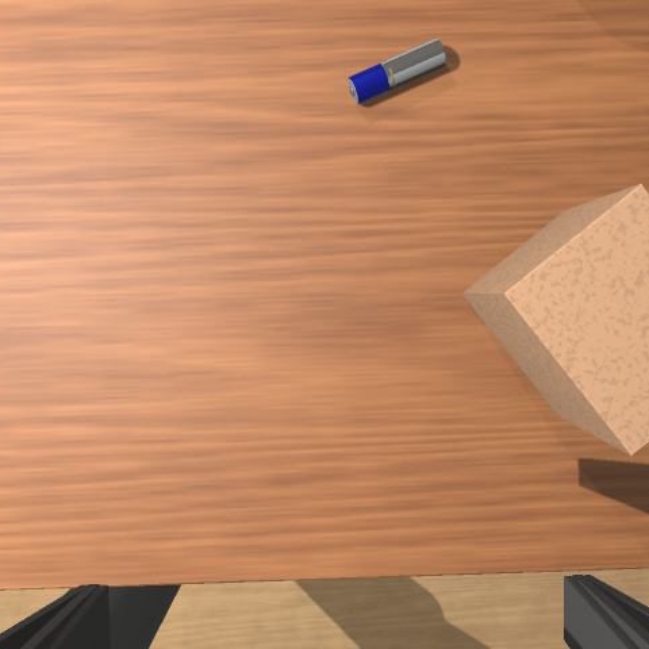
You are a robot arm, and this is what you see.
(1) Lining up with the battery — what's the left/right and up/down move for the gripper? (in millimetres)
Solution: right by 33 and up by 178
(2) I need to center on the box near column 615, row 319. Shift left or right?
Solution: right
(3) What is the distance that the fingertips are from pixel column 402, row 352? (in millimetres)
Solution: 208
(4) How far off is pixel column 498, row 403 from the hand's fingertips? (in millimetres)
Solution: 223
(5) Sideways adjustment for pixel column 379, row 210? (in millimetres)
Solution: right by 25
